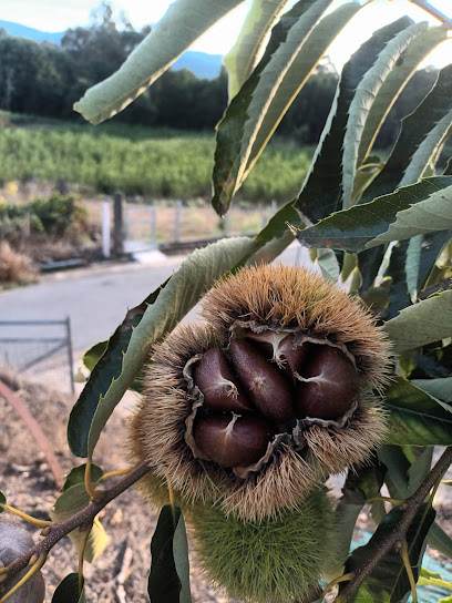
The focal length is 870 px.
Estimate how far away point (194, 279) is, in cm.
31.2
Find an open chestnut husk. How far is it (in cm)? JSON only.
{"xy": [263, 392], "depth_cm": 27.6}
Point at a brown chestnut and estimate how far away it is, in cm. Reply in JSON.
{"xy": [262, 381], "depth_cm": 27.6}
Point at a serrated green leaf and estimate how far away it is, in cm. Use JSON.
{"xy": [147, 337], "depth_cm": 29.6}
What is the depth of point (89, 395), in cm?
32.0
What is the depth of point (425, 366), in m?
0.350
